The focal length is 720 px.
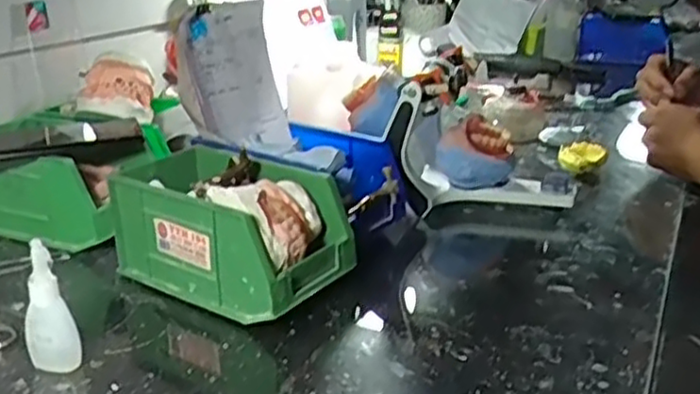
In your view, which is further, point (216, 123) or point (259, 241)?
point (216, 123)

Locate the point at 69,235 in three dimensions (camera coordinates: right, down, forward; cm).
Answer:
(-24.3, 3.3, 62.0)

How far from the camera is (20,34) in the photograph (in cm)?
71.0

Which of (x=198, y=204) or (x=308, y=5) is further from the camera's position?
(x=308, y=5)

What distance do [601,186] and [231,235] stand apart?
461 mm

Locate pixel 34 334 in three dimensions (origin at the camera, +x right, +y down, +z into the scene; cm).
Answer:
(-19.8, 8.6, 45.0)

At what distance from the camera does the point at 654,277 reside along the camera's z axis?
1.893 ft

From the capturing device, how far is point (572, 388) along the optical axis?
0.44m

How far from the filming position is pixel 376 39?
128.1cm

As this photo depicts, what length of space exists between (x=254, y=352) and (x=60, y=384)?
121mm

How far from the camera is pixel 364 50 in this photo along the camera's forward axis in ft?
4.25

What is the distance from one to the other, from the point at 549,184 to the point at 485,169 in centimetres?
6.6

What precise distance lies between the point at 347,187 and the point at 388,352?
19.2 cm

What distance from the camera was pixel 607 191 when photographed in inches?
30.21

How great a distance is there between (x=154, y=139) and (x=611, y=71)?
3.273 ft

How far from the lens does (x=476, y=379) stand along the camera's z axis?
446 millimetres

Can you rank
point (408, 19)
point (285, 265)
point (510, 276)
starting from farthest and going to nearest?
point (408, 19) > point (510, 276) > point (285, 265)

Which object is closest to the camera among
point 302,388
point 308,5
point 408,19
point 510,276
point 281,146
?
point 302,388

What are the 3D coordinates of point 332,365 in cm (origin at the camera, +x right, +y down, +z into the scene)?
(-1.1, 10.9, 46.3)

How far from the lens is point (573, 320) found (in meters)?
0.51

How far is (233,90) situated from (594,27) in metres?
1.05

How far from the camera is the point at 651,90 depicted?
0.88 meters

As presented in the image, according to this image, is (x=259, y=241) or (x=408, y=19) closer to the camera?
(x=259, y=241)
